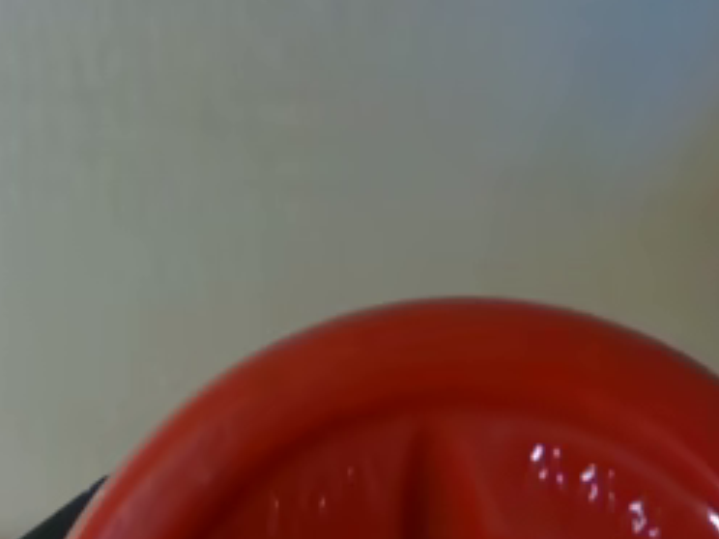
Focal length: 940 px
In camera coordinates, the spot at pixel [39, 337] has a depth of 38.2 cm.
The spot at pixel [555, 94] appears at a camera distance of 19.7 cm.
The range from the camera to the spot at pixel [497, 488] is 6.9 cm.
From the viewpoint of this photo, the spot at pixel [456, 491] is 7.0 cm away.
